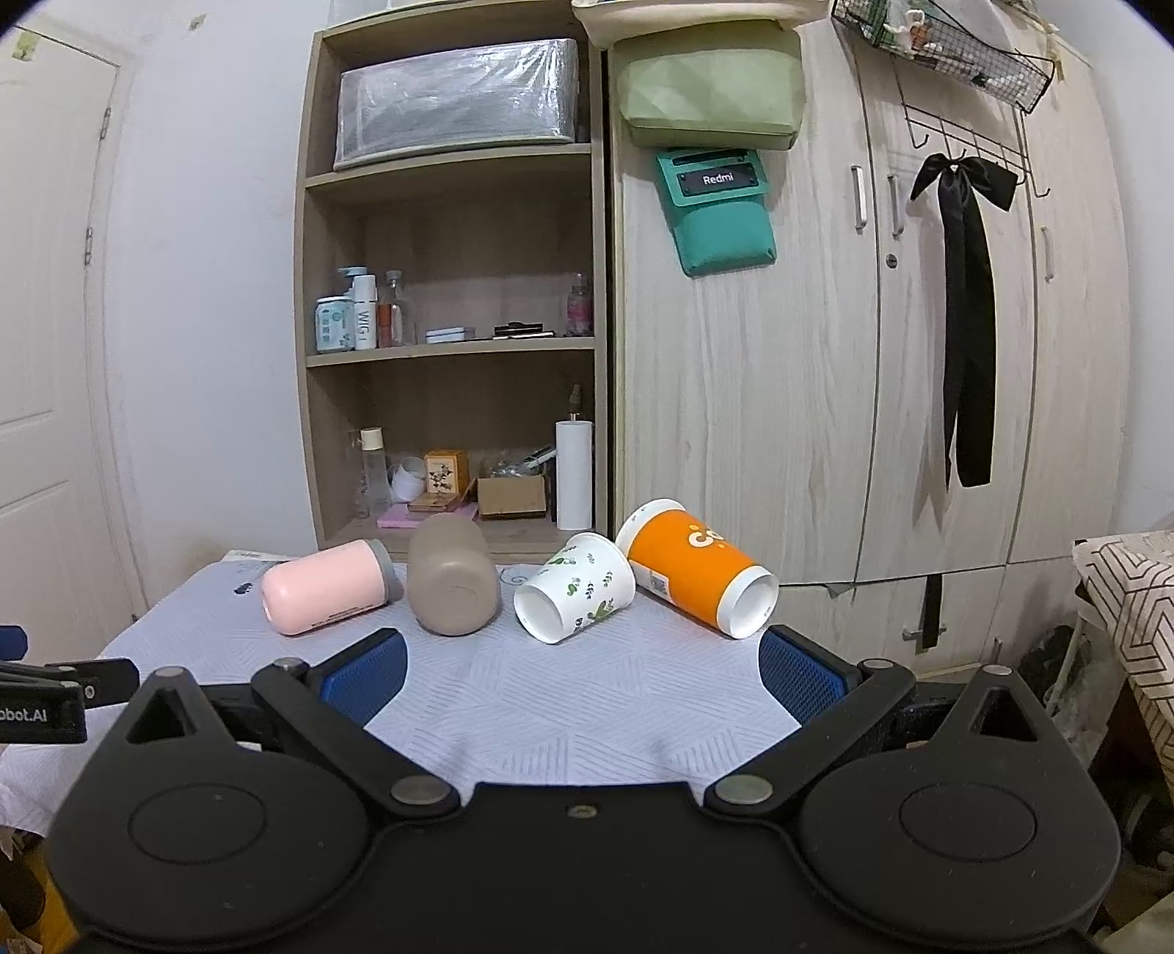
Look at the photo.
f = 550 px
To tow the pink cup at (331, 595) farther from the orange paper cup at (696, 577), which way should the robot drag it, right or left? left
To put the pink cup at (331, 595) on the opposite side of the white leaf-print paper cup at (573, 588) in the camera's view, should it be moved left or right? right
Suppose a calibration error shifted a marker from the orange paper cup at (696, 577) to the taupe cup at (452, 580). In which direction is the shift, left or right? left
